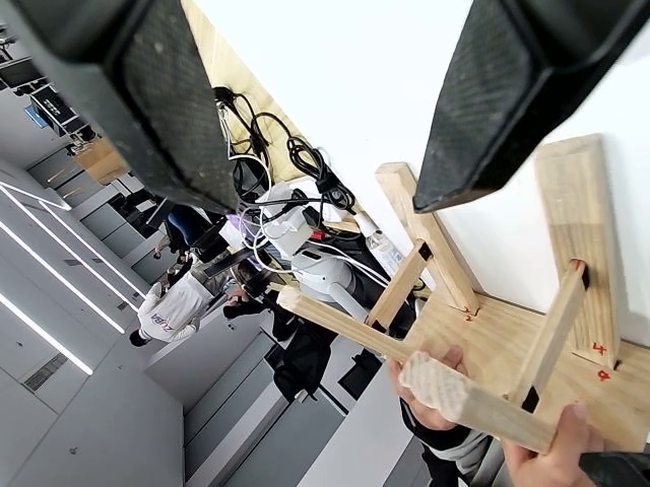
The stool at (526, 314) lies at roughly 35.6 cm from the camera.
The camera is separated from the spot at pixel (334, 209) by 49.7 cm.
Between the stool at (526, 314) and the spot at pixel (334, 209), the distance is 28.9 cm.
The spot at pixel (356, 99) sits 32.0 cm from the camera.
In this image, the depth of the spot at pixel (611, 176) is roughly 20.7 cm.
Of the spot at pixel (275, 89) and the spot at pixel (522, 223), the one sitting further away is the spot at pixel (275, 89).
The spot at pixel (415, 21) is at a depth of 22.5 cm.
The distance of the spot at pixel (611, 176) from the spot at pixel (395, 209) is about 19.5 cm.
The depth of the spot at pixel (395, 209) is 36.8 cm.
